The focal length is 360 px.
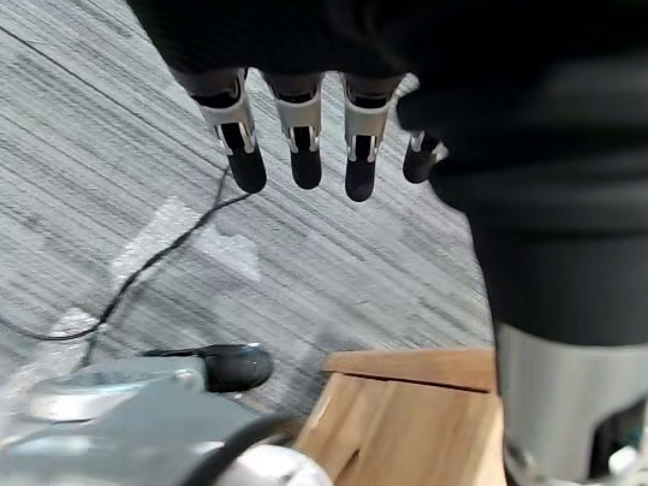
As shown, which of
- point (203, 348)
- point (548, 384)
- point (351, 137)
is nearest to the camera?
point (548, 384)

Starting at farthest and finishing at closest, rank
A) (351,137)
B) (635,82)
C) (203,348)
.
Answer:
1. (203,348)
2. (351,137)
3. (635,82)

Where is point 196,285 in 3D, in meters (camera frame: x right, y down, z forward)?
(-0.212, 0.071, 0.604)

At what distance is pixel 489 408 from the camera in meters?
0.21

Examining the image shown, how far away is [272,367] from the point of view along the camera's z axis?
0.58 meters

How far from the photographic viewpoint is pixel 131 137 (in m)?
0.63

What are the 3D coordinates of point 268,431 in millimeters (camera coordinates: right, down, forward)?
(-28, 94, 180)

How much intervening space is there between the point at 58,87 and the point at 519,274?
30.48 inches

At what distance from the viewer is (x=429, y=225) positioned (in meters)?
0.71

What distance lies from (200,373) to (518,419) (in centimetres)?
46.8

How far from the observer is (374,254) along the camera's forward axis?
2.212ft

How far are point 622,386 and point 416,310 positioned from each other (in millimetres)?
642

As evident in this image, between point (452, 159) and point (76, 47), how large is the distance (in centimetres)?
78.6

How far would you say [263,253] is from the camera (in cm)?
63.6

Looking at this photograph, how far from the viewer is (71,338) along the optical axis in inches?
22.00

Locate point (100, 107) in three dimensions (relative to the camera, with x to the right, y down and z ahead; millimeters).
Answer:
(-375, -226, 625)

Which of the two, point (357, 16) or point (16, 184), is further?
point (16, 184)

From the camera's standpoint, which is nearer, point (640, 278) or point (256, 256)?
point (640, 278)

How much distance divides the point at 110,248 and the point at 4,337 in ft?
0.63

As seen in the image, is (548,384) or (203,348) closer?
(548,384)

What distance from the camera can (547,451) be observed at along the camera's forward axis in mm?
69

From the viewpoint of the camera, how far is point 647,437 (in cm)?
21.3

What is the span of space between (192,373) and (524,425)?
43.2 cm
